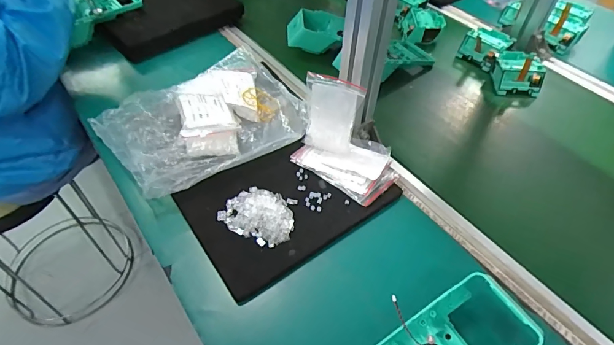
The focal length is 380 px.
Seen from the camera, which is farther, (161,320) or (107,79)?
(161,320)

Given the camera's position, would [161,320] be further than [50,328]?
Yes

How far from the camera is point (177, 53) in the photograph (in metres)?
0.71

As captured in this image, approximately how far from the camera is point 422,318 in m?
0.37

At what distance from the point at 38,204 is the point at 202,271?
67.2cm

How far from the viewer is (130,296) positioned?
1.23 meters

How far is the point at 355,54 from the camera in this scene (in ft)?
1.50

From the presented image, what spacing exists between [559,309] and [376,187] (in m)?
0.24

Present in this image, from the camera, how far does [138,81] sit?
2.093 feet

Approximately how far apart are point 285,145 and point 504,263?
317 mm

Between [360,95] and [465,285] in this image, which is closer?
[465,285]

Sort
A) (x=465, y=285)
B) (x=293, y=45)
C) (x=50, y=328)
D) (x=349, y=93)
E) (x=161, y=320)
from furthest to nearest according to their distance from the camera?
(x=161, y=320)
(x=50, y=328)
(x=293, y=45)
(x=349, y=93)
(x=465, y=285)

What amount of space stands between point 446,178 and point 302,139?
0.26 metres

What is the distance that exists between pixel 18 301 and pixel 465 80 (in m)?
1.25

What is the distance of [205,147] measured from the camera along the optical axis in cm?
51.6

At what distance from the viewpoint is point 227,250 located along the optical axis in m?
0.44

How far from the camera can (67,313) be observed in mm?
1129

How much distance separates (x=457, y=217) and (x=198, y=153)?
356 millimetres

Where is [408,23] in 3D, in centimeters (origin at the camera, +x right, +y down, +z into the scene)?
(20.9, -30.6, 77.7)

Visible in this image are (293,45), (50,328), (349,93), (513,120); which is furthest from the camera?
(50,328)

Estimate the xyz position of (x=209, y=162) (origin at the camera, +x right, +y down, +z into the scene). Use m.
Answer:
(-0.132, -0.013, 0.511)

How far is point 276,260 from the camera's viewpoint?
436mm

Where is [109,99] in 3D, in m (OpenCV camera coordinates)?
(-0.364, -0.134, 0.696)
